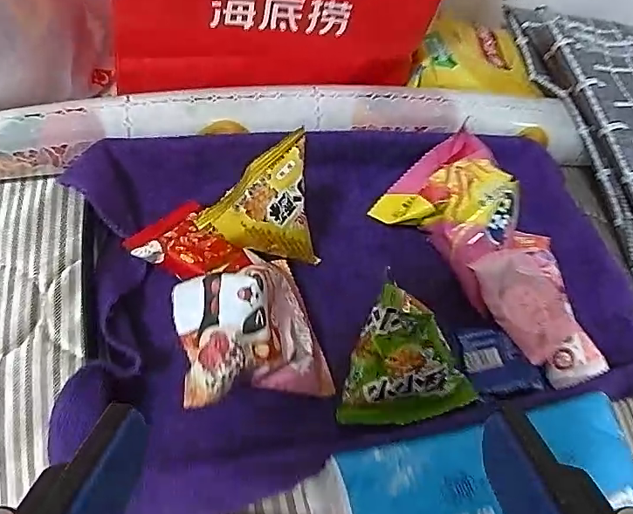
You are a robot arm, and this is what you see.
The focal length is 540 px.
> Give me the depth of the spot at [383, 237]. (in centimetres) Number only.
34.5
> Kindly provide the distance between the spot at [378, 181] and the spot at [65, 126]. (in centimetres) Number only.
21.3
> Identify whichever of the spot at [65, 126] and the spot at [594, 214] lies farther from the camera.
spot at [594, 214]
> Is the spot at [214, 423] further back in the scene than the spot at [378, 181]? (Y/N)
N.
